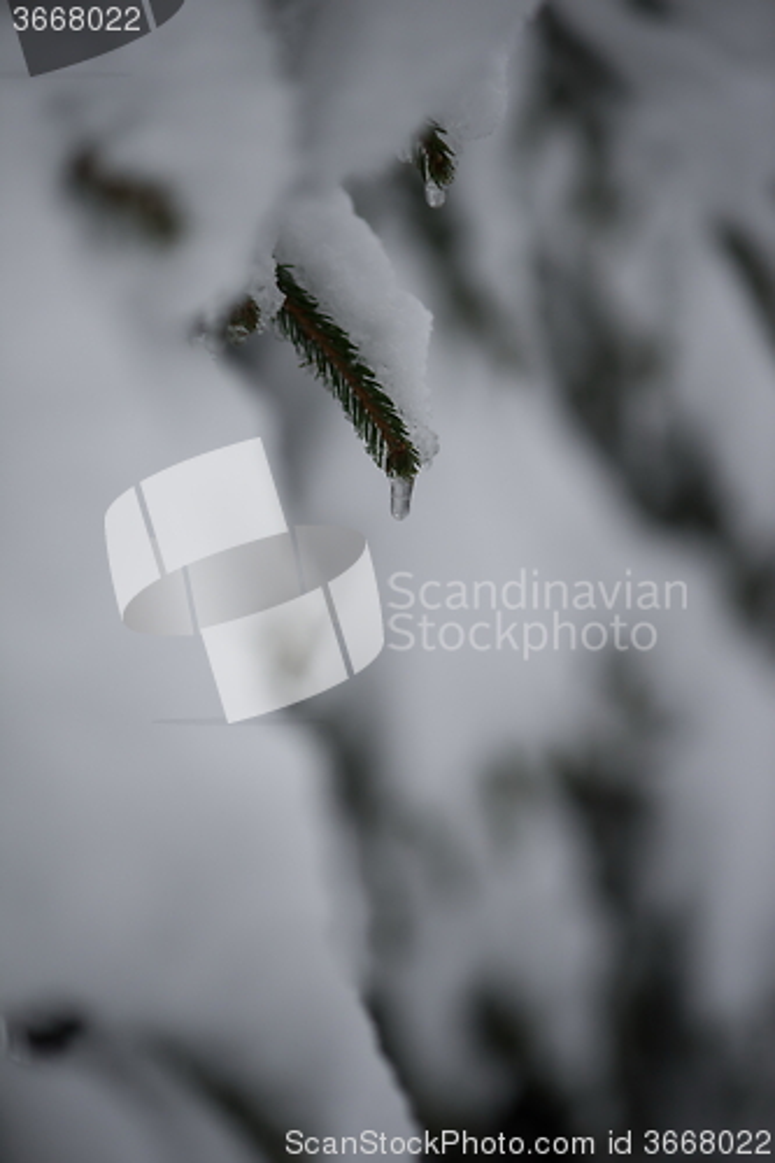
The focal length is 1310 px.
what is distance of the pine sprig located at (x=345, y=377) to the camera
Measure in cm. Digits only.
36.5
